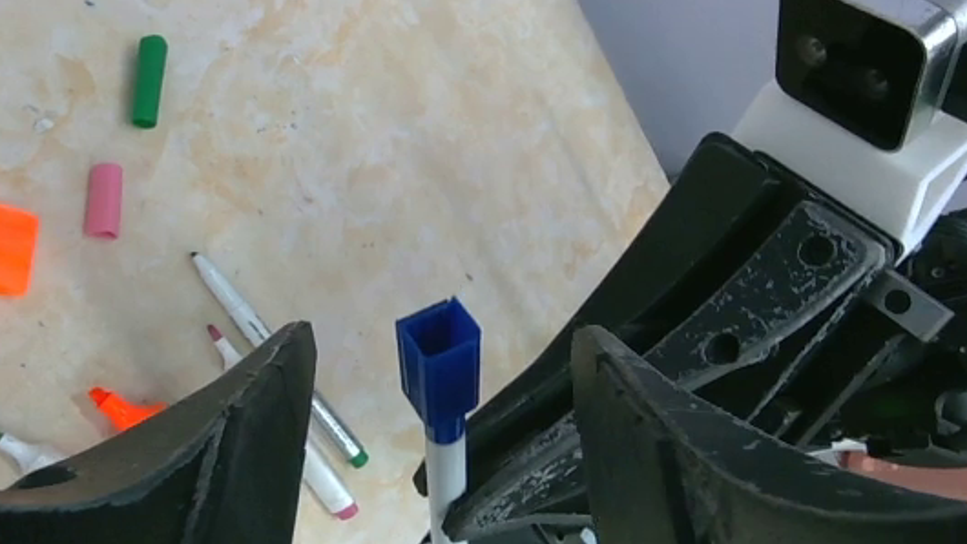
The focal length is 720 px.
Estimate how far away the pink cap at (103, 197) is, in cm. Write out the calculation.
Physical span ≈ 3.2 cm
Edges: (101, 238), (106, 163)
Apparent span = √((106 - 101)² + (238 - 163)²) = 75 px
Distance = focal length × physical span / apparent span = 720 × 3.2 / 75 = 30.7 cm
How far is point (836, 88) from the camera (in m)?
0.182
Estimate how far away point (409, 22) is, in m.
0.457
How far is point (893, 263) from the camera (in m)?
0.180
